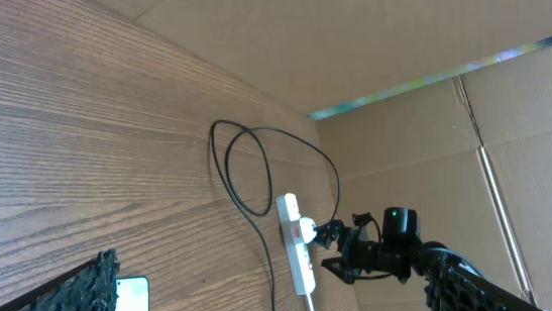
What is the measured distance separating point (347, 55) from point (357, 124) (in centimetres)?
39.3

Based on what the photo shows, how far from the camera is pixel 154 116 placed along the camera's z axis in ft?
1.469

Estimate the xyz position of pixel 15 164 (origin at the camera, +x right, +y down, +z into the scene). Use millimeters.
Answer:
(-227, 7, 282)

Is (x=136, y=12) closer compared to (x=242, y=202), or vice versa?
(x=136, y=12)

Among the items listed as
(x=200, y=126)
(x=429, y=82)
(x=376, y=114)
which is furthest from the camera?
(x=376, y=114)

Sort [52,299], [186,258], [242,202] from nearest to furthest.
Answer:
[52,299] → [186,258] → [242,202]

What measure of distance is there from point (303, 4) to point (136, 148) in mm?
331

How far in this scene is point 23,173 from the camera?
11.27 inches

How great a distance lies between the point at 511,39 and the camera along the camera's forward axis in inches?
30.41

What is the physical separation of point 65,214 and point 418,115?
3.055 ft

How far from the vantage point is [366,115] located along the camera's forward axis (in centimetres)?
104.4

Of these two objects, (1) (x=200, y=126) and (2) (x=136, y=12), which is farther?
(1) (x=200, y=126)

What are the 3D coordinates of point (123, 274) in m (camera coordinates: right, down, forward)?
(-0.161, 0.125, 0.342)

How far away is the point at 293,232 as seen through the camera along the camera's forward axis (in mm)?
658

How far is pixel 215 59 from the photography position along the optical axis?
60.5 centimetres

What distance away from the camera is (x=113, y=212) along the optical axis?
0.352 m

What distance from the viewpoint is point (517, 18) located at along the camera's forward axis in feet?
2.239

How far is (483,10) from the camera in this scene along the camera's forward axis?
62.6 centimetres

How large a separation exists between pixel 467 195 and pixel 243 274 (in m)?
0.695

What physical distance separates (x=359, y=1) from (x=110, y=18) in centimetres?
37.5

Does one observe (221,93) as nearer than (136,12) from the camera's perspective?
No

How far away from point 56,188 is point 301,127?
28.10 inches

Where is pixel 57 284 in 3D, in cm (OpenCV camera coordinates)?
(-4.9, 2.9, 7.3)
